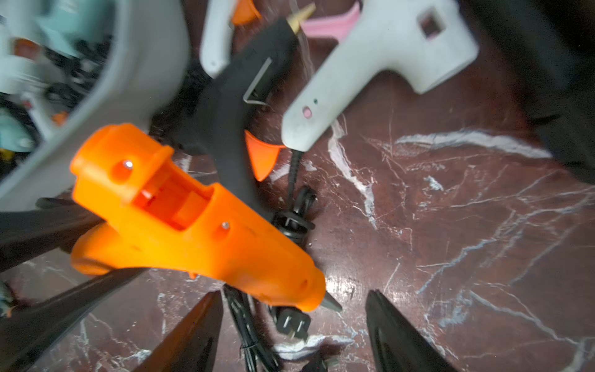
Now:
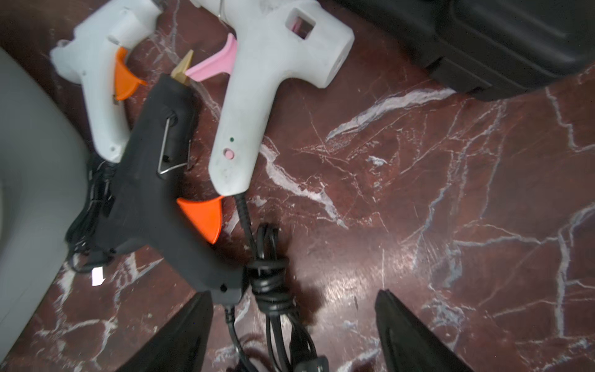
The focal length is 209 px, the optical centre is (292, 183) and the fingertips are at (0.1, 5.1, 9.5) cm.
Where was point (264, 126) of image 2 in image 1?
[348, 103]
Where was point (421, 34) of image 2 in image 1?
[548, 83]
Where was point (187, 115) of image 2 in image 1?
[286, 62]
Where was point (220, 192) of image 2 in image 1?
[284, 141]
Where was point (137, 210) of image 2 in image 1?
[213, 123]
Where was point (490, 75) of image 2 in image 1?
out of view
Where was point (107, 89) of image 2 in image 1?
[229, 10]
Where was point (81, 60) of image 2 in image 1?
out of view
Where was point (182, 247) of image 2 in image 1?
[235, 171]
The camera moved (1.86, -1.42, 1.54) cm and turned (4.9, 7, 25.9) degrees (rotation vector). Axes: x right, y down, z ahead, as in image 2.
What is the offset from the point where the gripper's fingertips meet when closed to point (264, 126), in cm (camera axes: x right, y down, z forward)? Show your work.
In image 1: (348, 103)
Lens distortion: small, but non-square pixels can throw off triangulation
Estimated depth ≈ 16.5 cm
Right of the camera ≈ -2.2 cm
Down from the camera ≈ -4.2 cm
From the fingertips = (right, down, depth) − fingertips = (-2.2, -4.2, 16.5) − (0.1, 5.1, 9.5) = (-2.3, -9.3, 7.0) cm
Would closing now pinch that exact spot? no
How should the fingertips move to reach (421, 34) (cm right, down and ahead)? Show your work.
In image 1: (548, 83)
Lens distortion: small, but non-square pixels can throw off triangulation
Estimated depth ≈ 12.6 cm
Right of the camera ≈ 7.8 cm
Down from the camera ≈ -8.4 cm
From the fingertips = (right, down, depth) − fingertips = (7.8, -8.4, 12.6) − (0.1, 5.1, 9.5) = (7.7, -13.5, 3.1) cm
Would closing now pinch that exact spot? no
